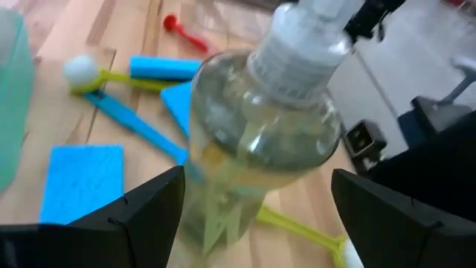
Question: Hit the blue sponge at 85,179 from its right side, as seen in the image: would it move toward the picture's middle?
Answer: no

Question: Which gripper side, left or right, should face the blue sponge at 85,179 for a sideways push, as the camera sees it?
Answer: left

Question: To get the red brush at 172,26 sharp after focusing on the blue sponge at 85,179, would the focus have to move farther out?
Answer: yes

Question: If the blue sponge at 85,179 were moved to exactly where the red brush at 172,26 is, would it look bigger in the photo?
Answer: no

